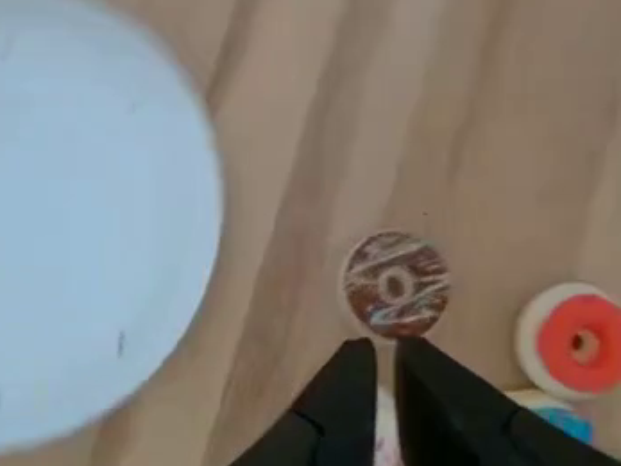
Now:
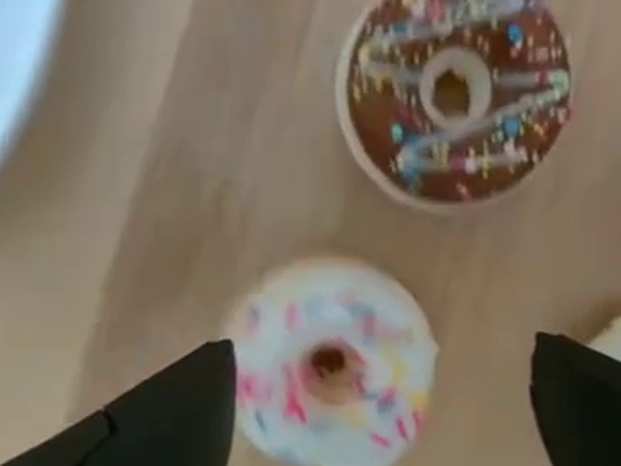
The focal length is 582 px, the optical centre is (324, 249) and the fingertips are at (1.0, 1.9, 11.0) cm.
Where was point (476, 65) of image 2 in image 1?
[404, 274]
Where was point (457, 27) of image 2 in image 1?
[391, 258]
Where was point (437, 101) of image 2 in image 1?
[389, 291]
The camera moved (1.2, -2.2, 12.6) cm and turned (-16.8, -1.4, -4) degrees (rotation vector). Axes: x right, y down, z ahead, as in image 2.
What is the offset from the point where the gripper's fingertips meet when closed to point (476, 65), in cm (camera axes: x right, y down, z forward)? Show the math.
In image 1: (404, 274)
Lens distortion: small
Corrected for the turn = (404, 274) rotated by (16.8, 1.4, 4) degrees = (425, 106)
Shift in x = 425 - 476 = -51 px
Pixels from centre = 425 - 324 = 101 px
Depth = (focal length · move right - pixels from centre · move ahead) / shift = (582 · 1.2 - 101 · 12.6) / (-51) = (698.4 - 1272.6) / (-51) = -574.2 / (-51) = 11.3 cm
Right of the camera = (x - centre x) · depth / focal length = (476 - 324) · 11.3 / 582 = 3.0 cm
Down from the camera = (y - centre y) · depth / focal length = (65 - 249) · 11.3 / 582 = -3.6 cm
Offset = (right, down, depth) - fingertips = (3.0, -3.6, 11.3) - (1.0, 1.9, 11.0) = (2.0, -5.5, 0.3) cm
Between the fingers? no
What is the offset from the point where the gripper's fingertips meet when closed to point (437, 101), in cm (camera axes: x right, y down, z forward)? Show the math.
In image 1: (389, 291)
Lens distortion: small
Corrected for the turn = (389, 291) rotated by (16.8, 1.4, 4) degrees = (408, 123)
Shift in x = 408 - 437 = -29 px
Pixels from centre = 408 - 324 = 84 px
Depth = (focal length · move right - pixels from centre · move ahead) / shift = (582 · 1.2 - 84 · 12.6) / (-29) = (698.4 - 1058.4) / (-29) = -360 / (-29) = 12.4 cm
Right of the camera = (x - centre x) · depth / focal length = (437 - 324) · 12.4 / 582 = 2.4 cm
Down from the camera = (y - centre y) · depth / focal length = (101 - 249) · 12.4 / 582 = -3.2 cm
Offset = (right, down, depth) - fingertips = (2.4, -3.2, 12.4) - (1.0, 1.9, 11.0) = (1.4, -5.1, 1.4) cm
Between the fingers? no
